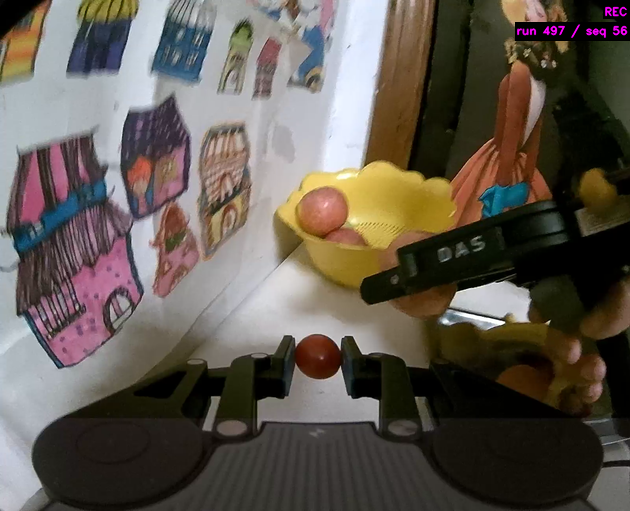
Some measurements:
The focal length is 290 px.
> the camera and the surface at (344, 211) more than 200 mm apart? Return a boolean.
true
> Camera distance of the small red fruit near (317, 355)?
139 mm
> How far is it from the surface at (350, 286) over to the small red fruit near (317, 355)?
226 mm
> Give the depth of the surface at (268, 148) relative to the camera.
280 mm
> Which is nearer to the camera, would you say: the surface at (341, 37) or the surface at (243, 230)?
the surface at (243, 230)
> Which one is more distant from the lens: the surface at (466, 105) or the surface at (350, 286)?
the surface at (466, 105)
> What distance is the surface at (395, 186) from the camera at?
416 mm
